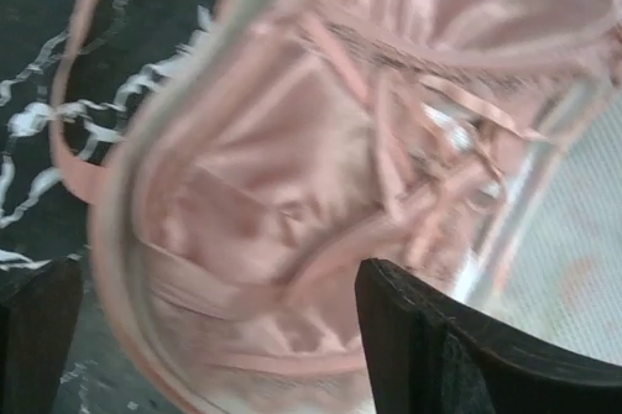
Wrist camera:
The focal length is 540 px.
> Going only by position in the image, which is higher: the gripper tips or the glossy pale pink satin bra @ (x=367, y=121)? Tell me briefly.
In the image, the glossy pale pink satin bra @ (x=367, y=121) appears higher than the gripper tips.
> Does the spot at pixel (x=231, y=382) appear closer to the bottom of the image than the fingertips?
Yes.
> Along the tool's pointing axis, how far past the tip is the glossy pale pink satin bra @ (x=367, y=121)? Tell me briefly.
About 8.7cm, forward only.
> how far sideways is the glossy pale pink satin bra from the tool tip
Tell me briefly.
Should be 6.0cm right.
